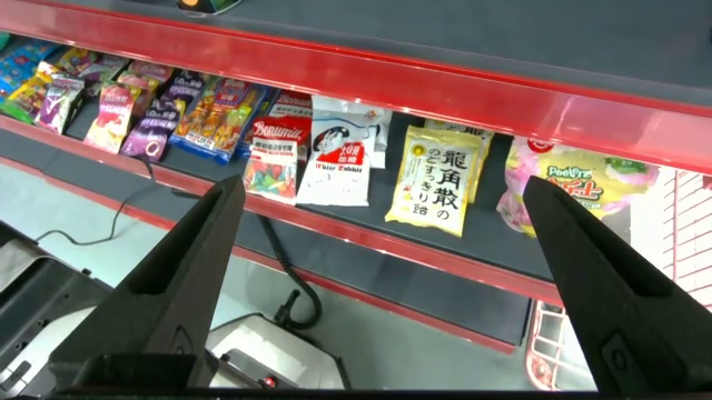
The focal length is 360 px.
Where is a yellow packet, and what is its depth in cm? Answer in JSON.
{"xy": [441, 151], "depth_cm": 64.7}
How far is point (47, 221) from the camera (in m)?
1.441
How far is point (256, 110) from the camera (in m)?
0.768
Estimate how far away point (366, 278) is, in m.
1.032
